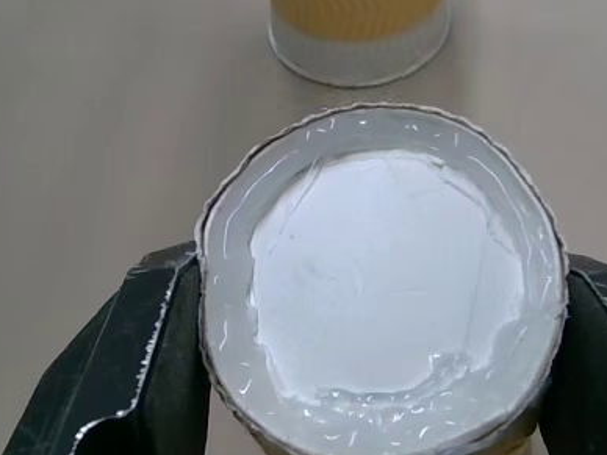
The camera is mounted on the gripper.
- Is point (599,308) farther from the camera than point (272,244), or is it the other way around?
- point (272,244)
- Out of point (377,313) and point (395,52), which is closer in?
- point (377,313)
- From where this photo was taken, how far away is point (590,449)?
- 72 millimeters
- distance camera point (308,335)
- 84 millimeters
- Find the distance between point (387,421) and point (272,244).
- 32 millimeters
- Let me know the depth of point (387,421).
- 75 millimeters
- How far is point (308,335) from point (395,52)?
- 155 millimeters
